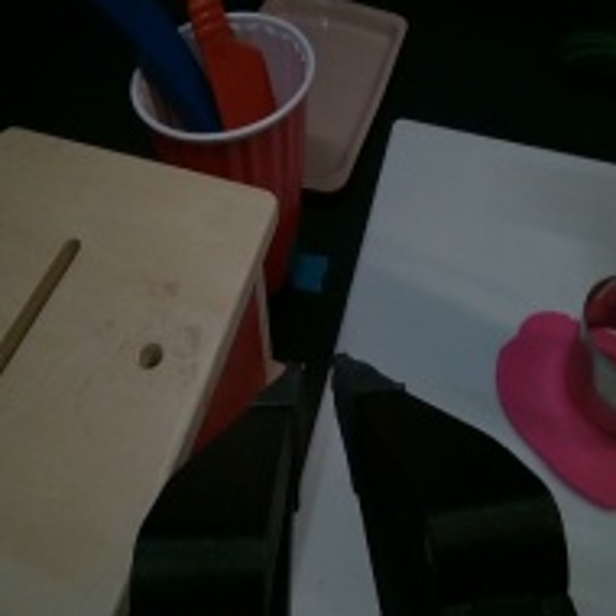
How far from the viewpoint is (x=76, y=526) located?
0.477ft

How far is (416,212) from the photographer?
353 mm

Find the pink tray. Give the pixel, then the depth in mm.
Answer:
(342, 50), 464 mm

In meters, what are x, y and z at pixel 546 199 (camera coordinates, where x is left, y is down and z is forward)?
(-0.168, -0.058, 0.355)

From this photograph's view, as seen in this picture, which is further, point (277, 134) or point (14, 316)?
point (277, 134)

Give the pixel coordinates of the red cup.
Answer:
(248, 173)

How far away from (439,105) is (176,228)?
287mm

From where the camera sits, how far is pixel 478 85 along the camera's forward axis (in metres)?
0.43

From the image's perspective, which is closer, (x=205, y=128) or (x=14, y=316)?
(x=14, y=316)

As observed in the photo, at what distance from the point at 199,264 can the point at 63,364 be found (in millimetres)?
54

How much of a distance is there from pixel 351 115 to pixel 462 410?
21.6 centimetres

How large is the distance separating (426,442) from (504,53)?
437 millimetres

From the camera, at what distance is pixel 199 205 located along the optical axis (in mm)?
209

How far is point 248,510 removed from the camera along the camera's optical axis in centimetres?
7.7

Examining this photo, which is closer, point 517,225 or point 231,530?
point 231,530

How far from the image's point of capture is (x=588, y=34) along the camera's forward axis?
42.2 centimetres

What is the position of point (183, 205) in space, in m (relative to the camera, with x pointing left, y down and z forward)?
(0.052, -0.032, 0.209)

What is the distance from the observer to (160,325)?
0.587 feet

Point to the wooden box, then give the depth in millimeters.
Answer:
(56,342), 177 millimeters

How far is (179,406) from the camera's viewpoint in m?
0.16
